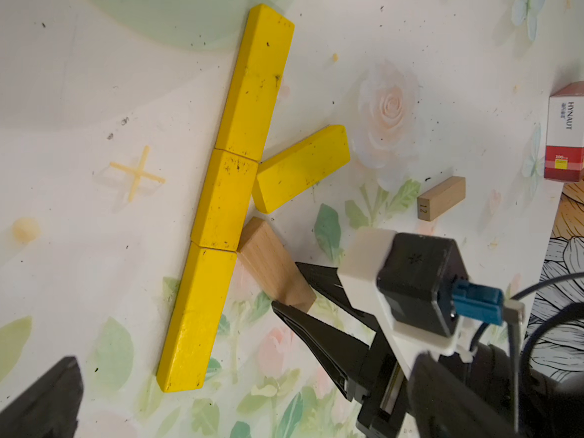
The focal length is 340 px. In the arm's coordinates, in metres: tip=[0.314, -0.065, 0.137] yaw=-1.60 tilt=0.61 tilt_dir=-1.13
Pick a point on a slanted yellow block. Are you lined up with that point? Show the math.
Slanted yellow block: pixel (268, 33)
Where the gripper would land if lowered vertically: (136, 236)
Error right in the picture: about 0.090 m
Error up in the picture: about 0.116 m
Picture right, in the arm's axes = (cos(yaw), sin(yaw)) = (cos(-1.60), sin(-1.60)) = (-0.029, -1.000)
Picture up, in the arm's axes = (-sin(yaw), cos(yaw)) = (1.000, -0.029)
Move = error right * picture right + error up * picture up = 0.090 * (-0.029, -1.000) + 0.116 * (1.000, -0.029) = (0.113, -0.093) m
New position = tip + move = (0.314, -0.065) + (0.113, -0.093) = (0.427, -0.158) m
Distance to move = sqrt(0.113^2 + (-0.093)^2) = 0.146 m
Lined up (within 0.02 m)? 0.146 >= 0.02, so no
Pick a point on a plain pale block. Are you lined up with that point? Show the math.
Plain pale block: pixel (265, 257)
Where the gripper would land if lowered vertically: (136, 236)
Error right in the picture: about 0.088 m
Error up in the picture: about -0.028 m
Picture right, in the arm's axes = (cos(yaw), sin(yaw)) = (cos(-1.60), sin(-1.60)) = (-0.029, -1.000)
Picture up, in the arm's axes = (-sin(yaw), cos(yaw)) = (1.000, -0.029)
Move = error right * picture right + error up * picture up = 0.088 * (-0.029, -1.000) + (-0.028) * (1.000, -0.029) = (-0.031, -0.087) m
New position = tip + move = (0.314, -0.065) + (-0.031, -0.087) = (0.283, -0.152) m
Distance to move = sqrt((-0.031)^2 + (-0.087)^2) = 0.092 m
Lined up (within 0.02 m)? 0.092 >= 0.02, so no
